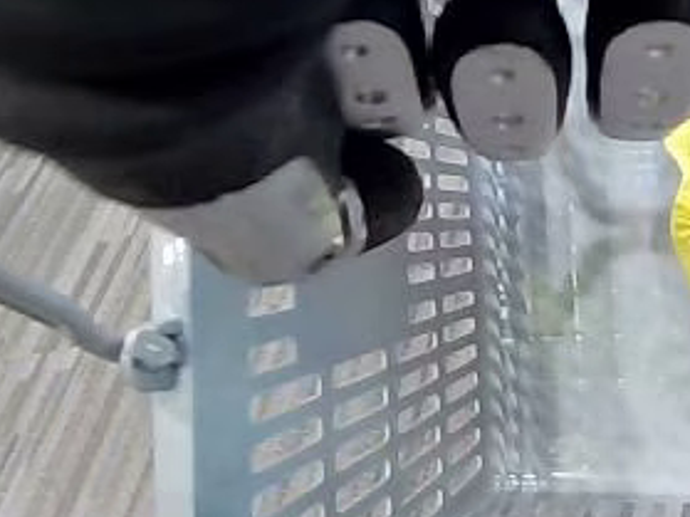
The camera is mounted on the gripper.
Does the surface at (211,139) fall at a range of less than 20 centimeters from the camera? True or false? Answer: true
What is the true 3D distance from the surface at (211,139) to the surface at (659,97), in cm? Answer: approx 5 centimeters
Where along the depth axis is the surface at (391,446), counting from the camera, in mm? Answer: I'd say 282 millimeters.
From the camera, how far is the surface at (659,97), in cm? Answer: About 9 centimeters.
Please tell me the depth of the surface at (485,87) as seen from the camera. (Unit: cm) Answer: 9 centimeters.
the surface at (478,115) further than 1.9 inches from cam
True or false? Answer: true
